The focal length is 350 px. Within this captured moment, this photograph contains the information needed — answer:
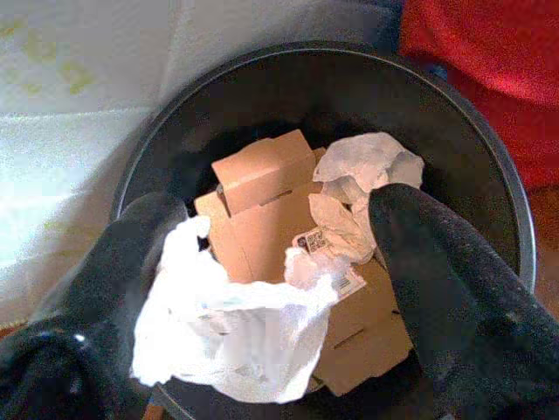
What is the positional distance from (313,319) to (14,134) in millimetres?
251

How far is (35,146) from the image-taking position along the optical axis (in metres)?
0.251

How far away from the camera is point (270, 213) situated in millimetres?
371

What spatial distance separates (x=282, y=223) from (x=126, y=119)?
0.598 ft

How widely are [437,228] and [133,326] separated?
0.199 feet

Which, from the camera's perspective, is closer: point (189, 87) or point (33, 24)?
point (33, 24)

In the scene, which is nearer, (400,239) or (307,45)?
(400,239)

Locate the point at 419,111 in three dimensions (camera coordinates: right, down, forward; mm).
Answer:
(111, -75, 277)

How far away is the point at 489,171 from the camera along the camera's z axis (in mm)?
231

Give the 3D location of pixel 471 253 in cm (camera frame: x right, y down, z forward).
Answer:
(3.5, 0.9, 6.5)

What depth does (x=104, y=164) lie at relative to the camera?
306mm

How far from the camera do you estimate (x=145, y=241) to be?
0.071 metres

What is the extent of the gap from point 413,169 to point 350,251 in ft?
0.353

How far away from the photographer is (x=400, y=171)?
327 millimetres

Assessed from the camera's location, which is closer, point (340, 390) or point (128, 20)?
point (128, 20)

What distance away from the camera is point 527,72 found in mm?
223

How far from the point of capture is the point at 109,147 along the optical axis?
0.291 meters

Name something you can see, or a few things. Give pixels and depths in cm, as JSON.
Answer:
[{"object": "crumpled white plastic wrapper", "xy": [235, 329], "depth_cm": 7.7}]
